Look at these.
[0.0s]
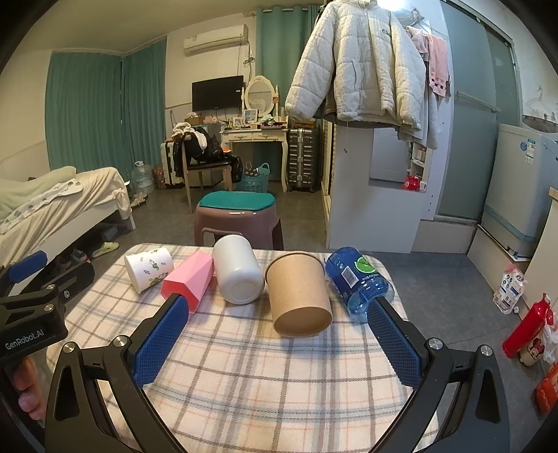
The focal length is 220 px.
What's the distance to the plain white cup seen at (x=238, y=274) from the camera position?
0.285m from the camera.
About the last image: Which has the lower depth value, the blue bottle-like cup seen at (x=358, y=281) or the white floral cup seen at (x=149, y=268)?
The blue bottle-like cup.
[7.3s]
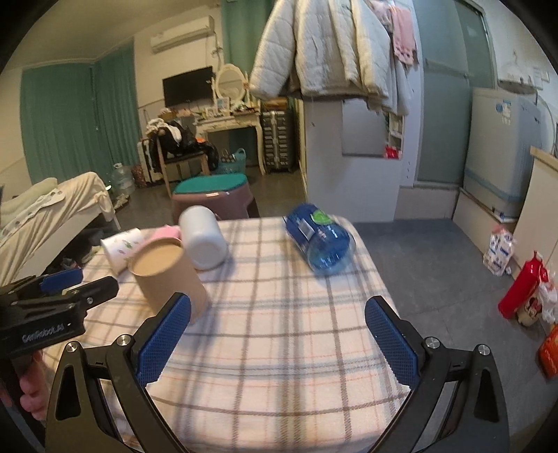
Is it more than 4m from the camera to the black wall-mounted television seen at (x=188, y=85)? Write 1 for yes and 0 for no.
0
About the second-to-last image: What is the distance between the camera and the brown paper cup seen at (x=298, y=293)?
0.237m or so.
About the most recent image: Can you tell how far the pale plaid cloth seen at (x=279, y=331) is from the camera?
I'd say 0.225m.
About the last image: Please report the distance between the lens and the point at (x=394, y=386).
Its depth is about 0.148m.
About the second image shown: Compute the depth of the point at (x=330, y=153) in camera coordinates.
Roughly 1.117m from the viewpoint.
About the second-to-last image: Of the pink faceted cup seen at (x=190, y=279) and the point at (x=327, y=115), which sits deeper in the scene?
Farther: the point at (x=327, y=115)
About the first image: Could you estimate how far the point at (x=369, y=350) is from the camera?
Estimated at 0.231m.
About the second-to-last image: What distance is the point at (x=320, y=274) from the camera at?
Close to 0.271m.
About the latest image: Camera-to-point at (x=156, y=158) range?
About 1.602m.
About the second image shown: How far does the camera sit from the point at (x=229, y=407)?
The depth is 0.149m.
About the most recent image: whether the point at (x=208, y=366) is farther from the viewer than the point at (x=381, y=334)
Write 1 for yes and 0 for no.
1
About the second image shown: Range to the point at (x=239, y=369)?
0.185m from the camera.
